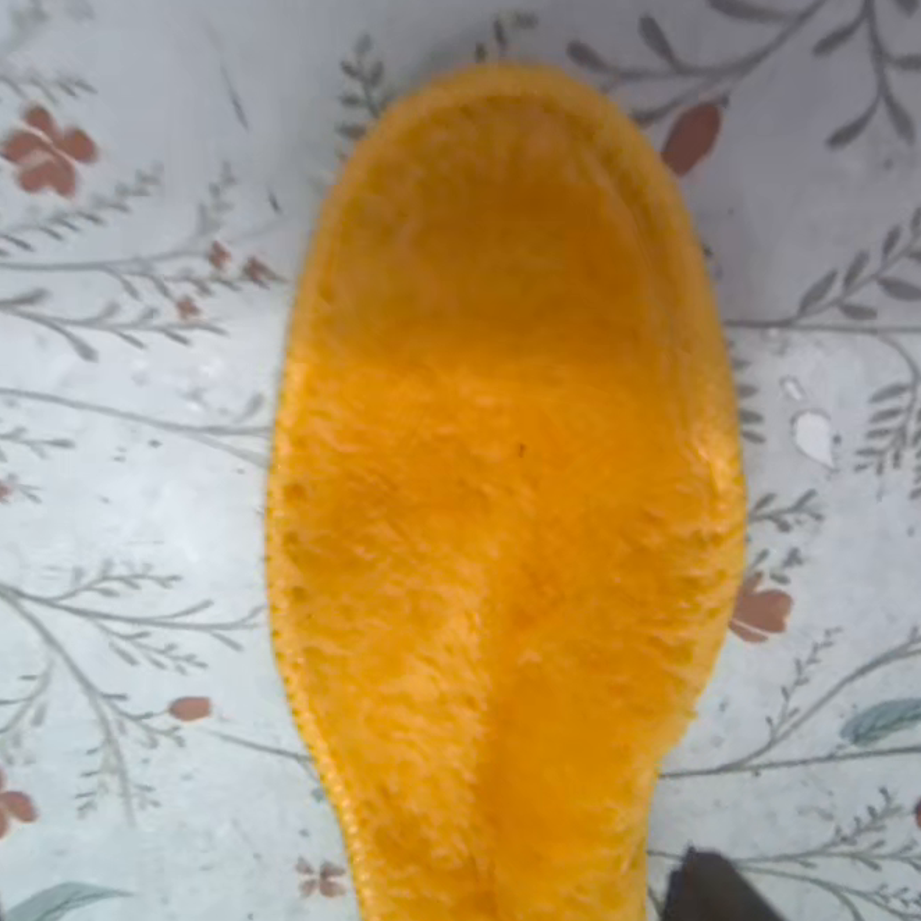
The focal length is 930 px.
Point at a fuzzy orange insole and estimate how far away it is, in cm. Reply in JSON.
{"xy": [504, 480], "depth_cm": 15.3}
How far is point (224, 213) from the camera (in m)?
0.154
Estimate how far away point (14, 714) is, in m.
0.185
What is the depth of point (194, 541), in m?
0.172
